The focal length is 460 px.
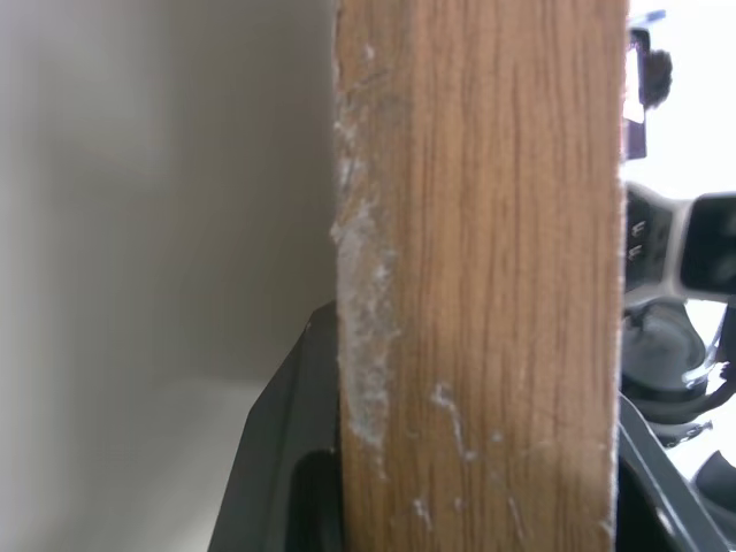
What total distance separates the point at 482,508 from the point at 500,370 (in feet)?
0.06

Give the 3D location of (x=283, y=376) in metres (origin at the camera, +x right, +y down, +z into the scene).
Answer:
(-0.013, 0.015, 0.070)

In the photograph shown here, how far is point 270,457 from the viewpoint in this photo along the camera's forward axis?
0.201 feet

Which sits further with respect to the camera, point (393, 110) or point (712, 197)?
point (712, 197)

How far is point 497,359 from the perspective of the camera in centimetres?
5.5

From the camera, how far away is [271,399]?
0.07 meters

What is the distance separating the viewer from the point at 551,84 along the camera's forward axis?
0.05 metres

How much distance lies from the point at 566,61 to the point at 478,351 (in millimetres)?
35

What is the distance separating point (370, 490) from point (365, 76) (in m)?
0.05

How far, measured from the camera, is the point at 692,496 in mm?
62

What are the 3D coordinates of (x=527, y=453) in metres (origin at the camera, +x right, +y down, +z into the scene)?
(0.019, 0.021, 0.055)

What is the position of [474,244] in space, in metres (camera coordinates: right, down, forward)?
(0.013, -0.004, 0.054)

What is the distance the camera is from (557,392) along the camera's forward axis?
5.4cm

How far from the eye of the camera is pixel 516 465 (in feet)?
0.18

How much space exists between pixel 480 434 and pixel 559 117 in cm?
3.9

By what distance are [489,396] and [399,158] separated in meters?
0.03

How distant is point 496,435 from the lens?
2.17 inches

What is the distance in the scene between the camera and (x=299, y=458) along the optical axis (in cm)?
6.0

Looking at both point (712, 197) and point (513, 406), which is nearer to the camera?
point (513, 406)

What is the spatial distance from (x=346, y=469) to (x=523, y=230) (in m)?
0.04
